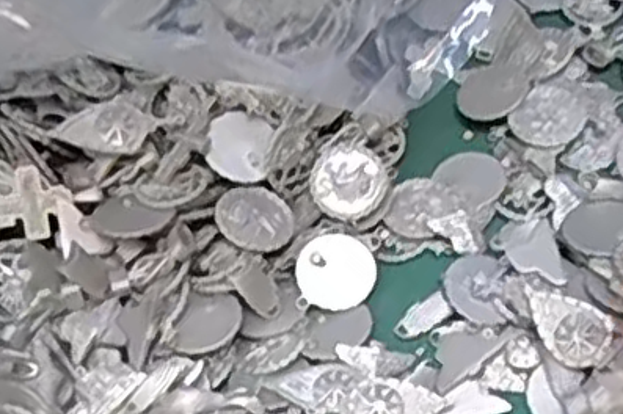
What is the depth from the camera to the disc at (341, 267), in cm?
43.9
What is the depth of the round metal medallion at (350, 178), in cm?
45.5
